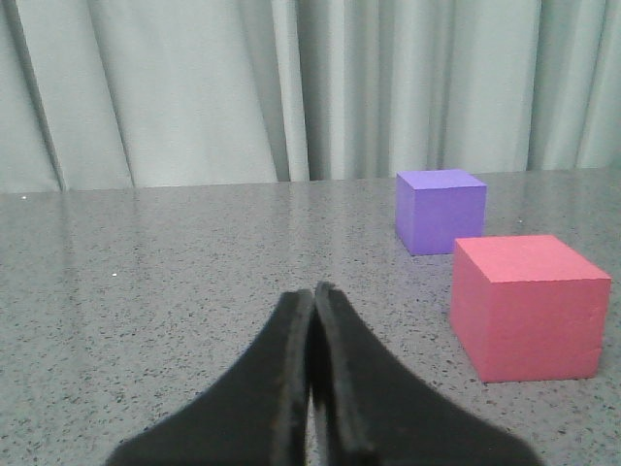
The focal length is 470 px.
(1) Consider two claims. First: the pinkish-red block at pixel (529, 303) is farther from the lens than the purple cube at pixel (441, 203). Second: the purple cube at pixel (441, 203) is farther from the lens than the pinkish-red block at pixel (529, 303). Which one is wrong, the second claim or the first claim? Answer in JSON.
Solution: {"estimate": "the first claim"}
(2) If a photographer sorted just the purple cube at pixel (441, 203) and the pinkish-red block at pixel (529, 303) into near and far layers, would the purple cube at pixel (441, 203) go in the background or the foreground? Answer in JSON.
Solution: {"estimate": "the background"}
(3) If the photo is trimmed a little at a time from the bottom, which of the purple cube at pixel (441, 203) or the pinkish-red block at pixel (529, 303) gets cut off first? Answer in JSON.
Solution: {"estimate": "the pinkish-red block"}
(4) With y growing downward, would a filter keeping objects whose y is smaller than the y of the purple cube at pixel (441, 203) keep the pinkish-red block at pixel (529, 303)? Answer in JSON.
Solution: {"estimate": "no"}
